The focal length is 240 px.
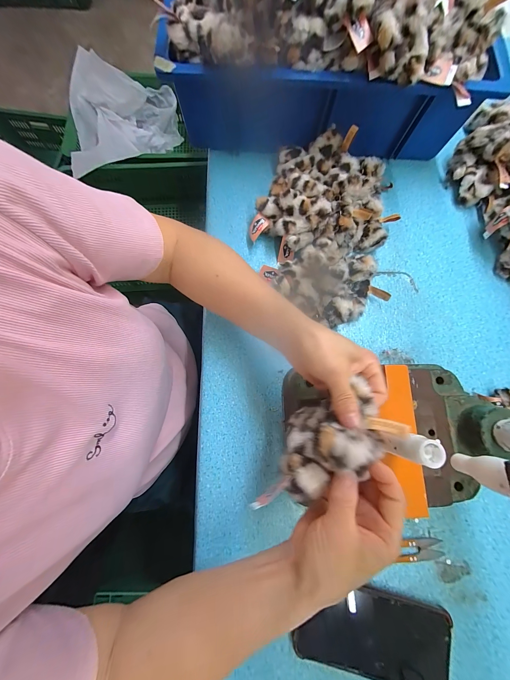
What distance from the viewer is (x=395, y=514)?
187mm

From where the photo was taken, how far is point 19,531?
15.8cm

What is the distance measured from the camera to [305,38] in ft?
0.914

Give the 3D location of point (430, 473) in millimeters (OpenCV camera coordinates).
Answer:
(199, 152, 274)

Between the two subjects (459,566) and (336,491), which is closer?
(336,491)

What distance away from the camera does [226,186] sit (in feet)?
1.293

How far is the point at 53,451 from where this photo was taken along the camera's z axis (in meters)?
0.174

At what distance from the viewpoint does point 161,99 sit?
1.005 m

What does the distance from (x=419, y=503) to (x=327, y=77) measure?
50.3 centimetres

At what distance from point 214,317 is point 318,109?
324mm

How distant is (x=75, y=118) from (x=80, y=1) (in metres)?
1.279

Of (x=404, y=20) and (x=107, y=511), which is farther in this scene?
(x=404, y=20)

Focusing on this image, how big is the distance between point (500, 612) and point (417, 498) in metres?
0.185

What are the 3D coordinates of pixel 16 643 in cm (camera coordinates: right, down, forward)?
(-16.0, 20.3, 16.2)

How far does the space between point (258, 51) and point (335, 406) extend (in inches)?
15.56

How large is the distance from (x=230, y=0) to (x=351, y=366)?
1.443 ft

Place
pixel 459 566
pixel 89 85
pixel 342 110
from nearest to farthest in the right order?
pixel 459 566
pixel 342 110
pixel 89 85

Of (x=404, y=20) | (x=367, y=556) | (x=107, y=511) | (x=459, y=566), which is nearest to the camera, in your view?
(x=367, y=556)

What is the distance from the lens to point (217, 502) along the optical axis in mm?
294

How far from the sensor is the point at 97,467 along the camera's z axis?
219mm

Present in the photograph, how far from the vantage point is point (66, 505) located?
7.48 inches

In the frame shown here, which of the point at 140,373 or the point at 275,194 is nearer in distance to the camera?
the point at 140,373

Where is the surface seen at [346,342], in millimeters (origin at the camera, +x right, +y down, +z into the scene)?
(85, 2, 225)
